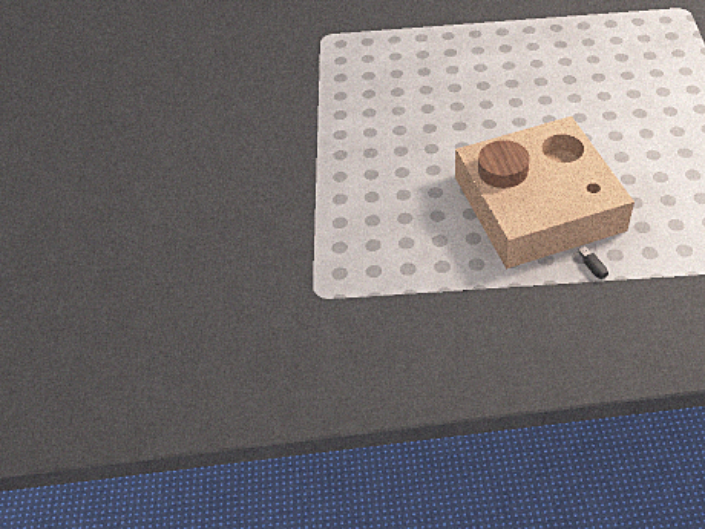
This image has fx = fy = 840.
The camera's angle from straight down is 40°.
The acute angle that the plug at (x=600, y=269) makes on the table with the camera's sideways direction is 65°.
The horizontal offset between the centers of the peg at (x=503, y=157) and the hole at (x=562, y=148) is 2.8 inches.
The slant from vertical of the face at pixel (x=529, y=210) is 90°.
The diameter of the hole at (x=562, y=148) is 1.8 inches.
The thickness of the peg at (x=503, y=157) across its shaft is 2.1 inches.
